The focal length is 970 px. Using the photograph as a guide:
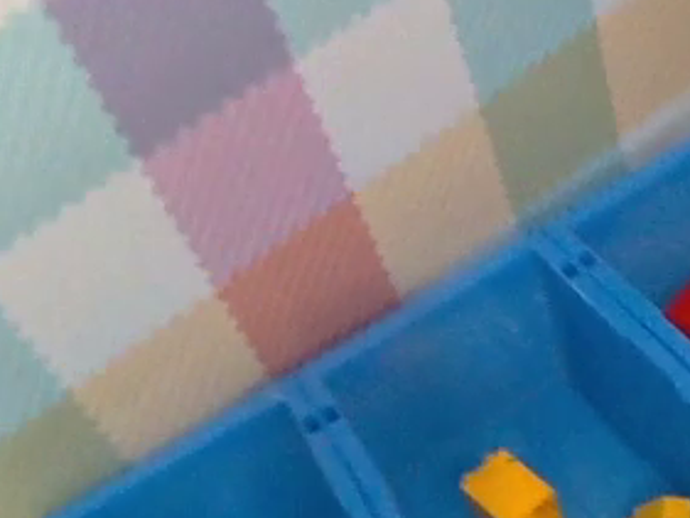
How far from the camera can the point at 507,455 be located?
0.52 m

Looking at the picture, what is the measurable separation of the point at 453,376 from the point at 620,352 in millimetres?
100

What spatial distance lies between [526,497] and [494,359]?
3.12 inches

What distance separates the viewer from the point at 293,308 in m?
0.53

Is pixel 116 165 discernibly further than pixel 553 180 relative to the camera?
No

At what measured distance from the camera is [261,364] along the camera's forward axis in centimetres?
53.3

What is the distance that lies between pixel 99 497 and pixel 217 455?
0.06 m

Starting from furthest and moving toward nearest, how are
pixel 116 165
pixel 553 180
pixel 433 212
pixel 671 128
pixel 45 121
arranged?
1. pixel 671 128
2. pixel 553 180
3. pixel 433 212
4. pixel 116 165
5. pixel 45 121

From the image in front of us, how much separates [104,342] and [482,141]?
9.20 inches

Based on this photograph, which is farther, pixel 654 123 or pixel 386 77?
pixel 654 123

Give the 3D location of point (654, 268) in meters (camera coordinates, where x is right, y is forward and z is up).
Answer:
(0.179, 0.561, -0.005)

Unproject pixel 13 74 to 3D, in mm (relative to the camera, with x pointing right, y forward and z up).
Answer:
(-135, 386, 75)

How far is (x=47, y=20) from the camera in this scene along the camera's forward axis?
1.255 feet

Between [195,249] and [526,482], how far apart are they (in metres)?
0.21

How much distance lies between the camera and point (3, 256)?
0.42 meters

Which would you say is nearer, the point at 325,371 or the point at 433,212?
the point at 325,371

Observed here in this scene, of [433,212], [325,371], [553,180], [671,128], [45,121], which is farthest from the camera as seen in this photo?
[671,128]

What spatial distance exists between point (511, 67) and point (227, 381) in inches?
9.14

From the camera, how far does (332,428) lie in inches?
18.70

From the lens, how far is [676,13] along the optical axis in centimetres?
58.1

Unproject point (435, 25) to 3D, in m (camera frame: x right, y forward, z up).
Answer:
(0.046, 0.488, 0.119)

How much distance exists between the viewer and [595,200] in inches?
20.70

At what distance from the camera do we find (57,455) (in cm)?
48.8
